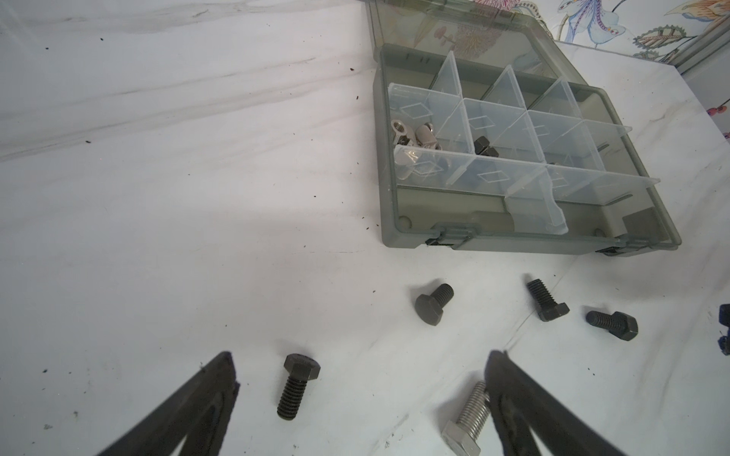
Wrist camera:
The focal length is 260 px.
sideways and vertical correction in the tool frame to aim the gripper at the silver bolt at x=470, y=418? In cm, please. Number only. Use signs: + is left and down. (-8.0, 11.4)
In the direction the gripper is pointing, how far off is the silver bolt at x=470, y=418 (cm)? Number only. 4.3
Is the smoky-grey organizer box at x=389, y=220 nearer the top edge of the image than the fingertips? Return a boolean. True
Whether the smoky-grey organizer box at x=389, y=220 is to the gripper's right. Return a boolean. True
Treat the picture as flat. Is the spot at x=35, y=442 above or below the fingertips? Below
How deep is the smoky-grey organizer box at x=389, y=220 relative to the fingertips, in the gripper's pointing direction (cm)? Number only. 12.0
